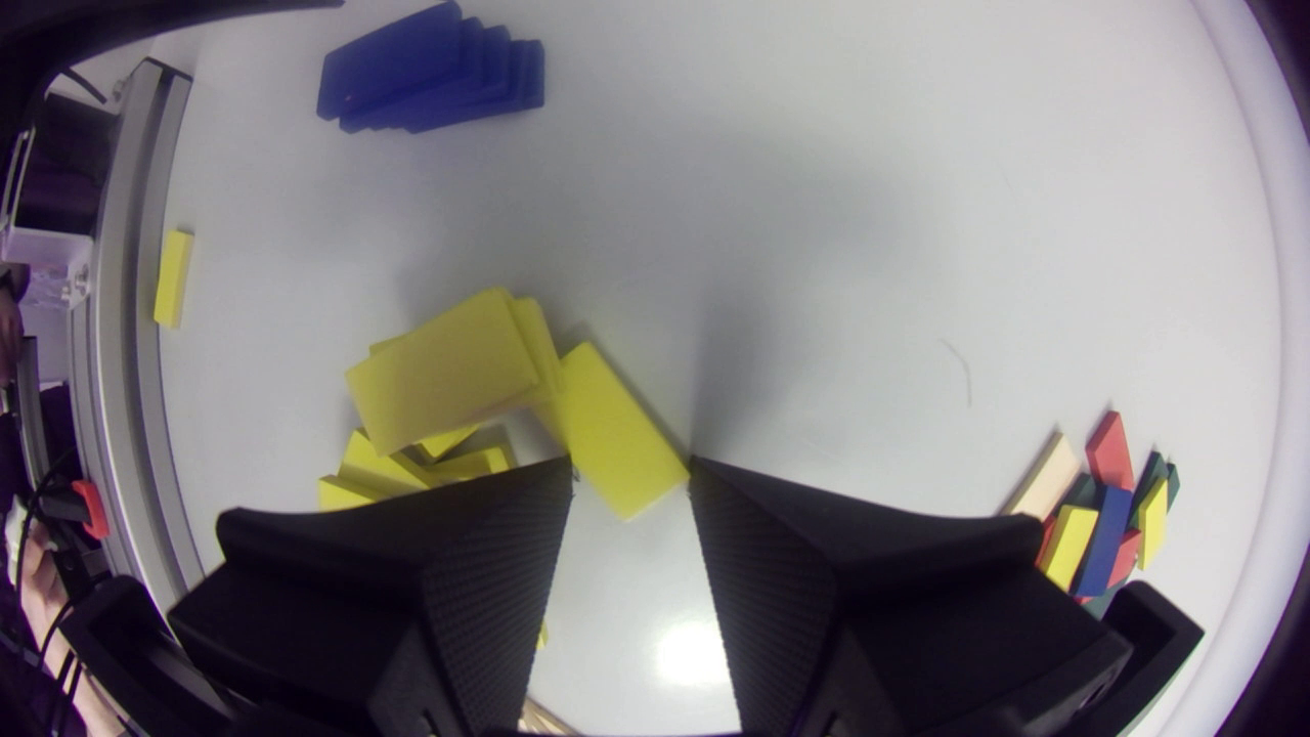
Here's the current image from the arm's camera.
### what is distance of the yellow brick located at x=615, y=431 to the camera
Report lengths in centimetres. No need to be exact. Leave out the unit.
11

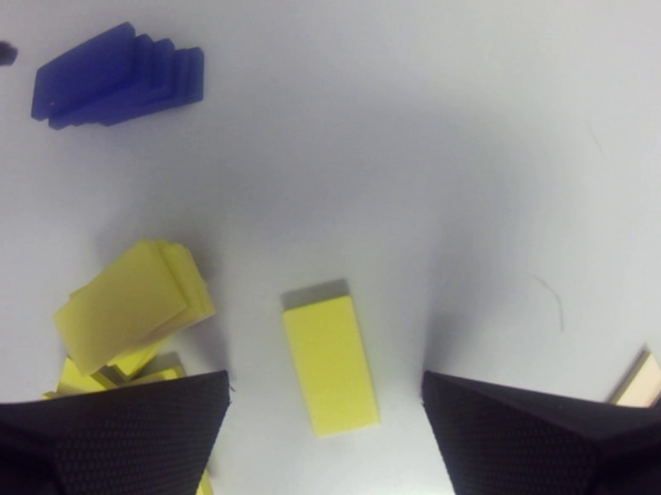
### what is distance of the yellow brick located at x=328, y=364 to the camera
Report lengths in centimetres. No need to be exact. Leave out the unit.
11

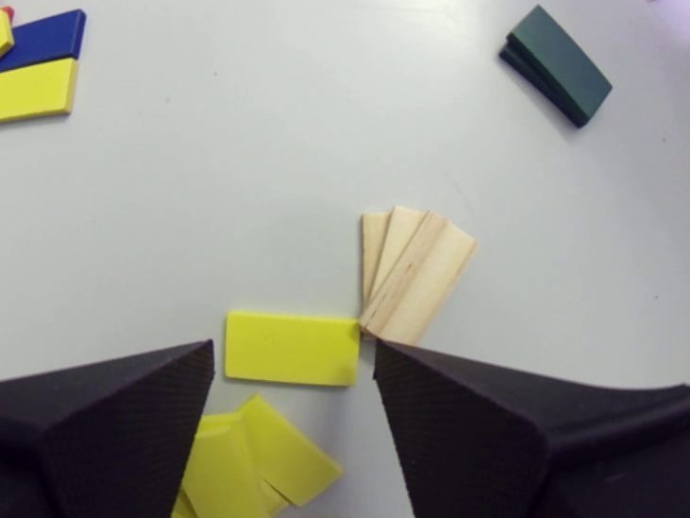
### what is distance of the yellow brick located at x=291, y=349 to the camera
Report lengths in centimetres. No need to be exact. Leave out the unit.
13

